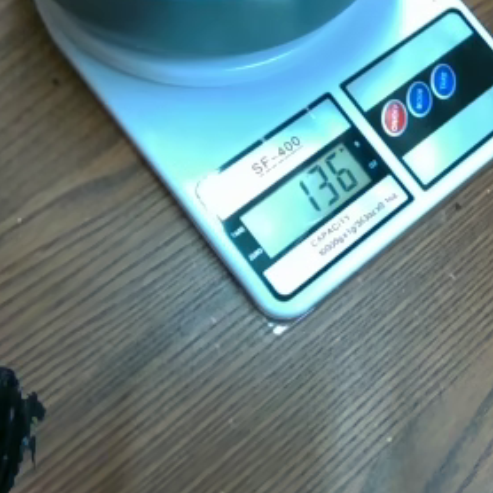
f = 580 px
Question: If the camera image is displayed rotated a half-turn, which side, left or right, would the display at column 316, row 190 be on relative to the round blue MODE button at column 442, row 73?
Answer: right

Question: If the round blue MODE button at column 442, row 73 is struck on the side facing away from the display, which way does it get knocked from the camera's view, right or left?
Answer: left

